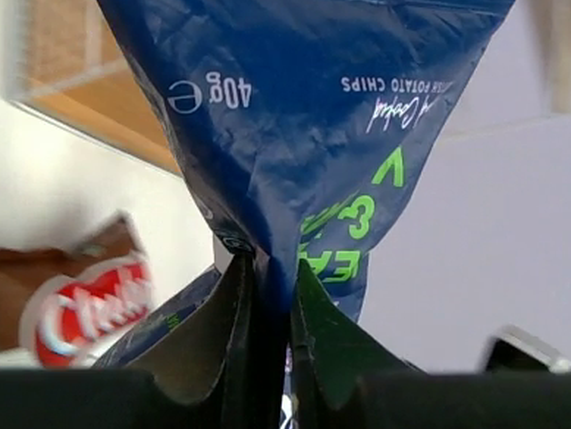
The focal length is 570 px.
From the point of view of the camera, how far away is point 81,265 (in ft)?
1.30

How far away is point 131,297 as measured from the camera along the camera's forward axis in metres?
0.42

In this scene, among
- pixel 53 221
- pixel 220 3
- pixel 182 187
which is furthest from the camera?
pixel 182 187

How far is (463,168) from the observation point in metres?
0.83

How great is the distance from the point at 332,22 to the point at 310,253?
2.18 inches

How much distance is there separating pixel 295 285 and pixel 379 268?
74.6 centimetres

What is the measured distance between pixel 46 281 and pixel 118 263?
67mm

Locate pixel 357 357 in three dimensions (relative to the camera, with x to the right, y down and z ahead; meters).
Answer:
(0.011, 0.021, 0.084)

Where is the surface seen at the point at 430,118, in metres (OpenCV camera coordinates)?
(0.037, -0.025, 0.146)

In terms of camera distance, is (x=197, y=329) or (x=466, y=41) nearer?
(x=197, y=329)

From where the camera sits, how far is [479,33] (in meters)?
0.14

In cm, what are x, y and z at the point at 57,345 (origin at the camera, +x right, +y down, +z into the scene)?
(-14.3, 8.2, 35.8)

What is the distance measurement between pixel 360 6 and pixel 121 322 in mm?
324

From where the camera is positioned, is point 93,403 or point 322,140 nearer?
point 93,403

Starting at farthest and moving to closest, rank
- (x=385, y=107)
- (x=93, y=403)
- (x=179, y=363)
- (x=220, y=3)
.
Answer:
1. (x=385, y=107)
2. (x=220, y=3)
3. (x=179, y=363)
4. (x=93, y=403)

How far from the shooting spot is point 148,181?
0.60 m

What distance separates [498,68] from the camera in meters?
0.84

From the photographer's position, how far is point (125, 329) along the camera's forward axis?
40.4 centimetres

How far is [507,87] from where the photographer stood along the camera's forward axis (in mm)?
830

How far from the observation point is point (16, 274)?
35.1 centimetres

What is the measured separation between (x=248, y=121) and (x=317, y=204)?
2.5cm

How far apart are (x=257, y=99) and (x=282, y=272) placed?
0.120 ft

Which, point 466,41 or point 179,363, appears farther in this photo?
point 466,41
